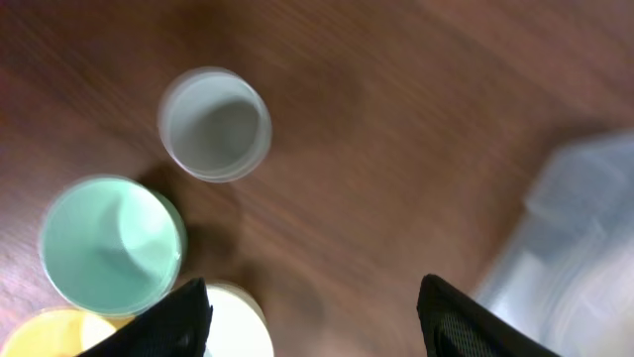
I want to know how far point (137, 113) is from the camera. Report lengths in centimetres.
31.9 centimetres
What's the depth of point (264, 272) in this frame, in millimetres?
326 millimetres
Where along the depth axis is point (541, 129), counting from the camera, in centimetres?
32.3 centimetres
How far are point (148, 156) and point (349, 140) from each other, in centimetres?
20.2 centimetres
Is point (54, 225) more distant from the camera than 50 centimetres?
No
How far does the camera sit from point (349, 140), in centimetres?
32.2 centimetres
